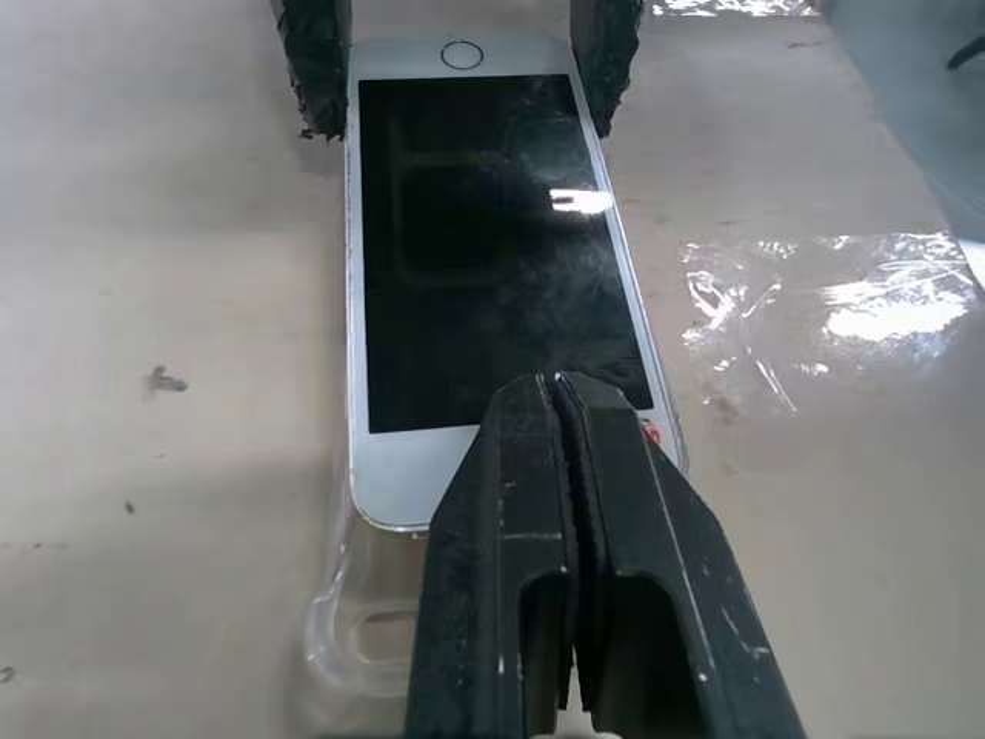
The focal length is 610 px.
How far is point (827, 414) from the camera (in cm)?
11.4
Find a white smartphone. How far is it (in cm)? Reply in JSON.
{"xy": [490, 268], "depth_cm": 11.7}
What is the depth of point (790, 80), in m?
0.165
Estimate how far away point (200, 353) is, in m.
0.118
